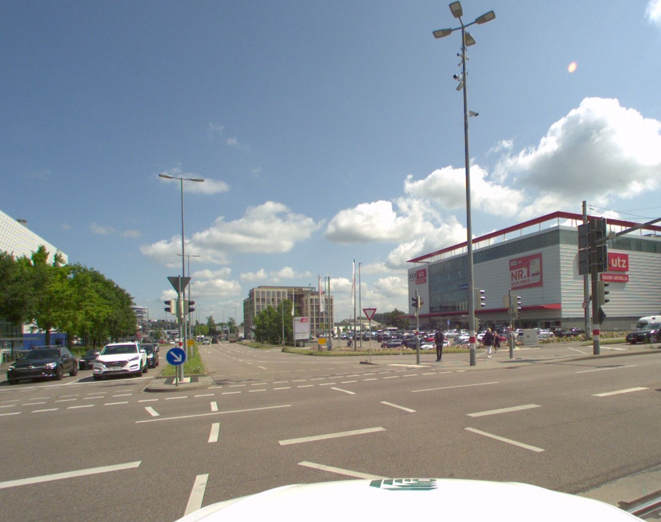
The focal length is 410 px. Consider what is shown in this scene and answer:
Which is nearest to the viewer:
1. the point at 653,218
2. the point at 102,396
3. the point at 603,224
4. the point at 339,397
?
the point at 339,397

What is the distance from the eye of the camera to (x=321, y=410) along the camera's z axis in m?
7.92

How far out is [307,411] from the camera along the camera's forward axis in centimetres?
783

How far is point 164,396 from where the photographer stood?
12081mm

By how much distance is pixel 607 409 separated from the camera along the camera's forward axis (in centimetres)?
574

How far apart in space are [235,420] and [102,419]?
3309mm

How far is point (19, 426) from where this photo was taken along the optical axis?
8888mm

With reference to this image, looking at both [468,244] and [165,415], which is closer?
[165,415]

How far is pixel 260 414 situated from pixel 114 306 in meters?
82.5

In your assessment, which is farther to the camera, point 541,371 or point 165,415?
point 541,371

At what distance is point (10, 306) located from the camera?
38.8 metres

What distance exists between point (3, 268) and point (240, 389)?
3107 cm

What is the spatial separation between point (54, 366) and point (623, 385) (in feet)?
78.3

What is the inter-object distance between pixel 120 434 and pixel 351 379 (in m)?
7.47

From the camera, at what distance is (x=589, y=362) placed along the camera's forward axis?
13.5m

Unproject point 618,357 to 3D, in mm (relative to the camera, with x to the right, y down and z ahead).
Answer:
(11996, 3842, 14890)

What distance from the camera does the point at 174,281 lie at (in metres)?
17.3

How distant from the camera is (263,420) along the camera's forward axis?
7.27m

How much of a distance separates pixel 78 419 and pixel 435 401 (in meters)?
7.40

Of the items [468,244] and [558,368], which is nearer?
[558,368]

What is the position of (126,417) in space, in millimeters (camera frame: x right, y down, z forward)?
(-4184, 3272, 8976)

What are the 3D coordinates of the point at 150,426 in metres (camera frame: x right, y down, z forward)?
(-3.18, 2.97, 7.64)

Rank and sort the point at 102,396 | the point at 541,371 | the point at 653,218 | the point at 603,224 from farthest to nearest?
the point at 603,224, the point at 653,218, the point at 102,396, the point at 541,371
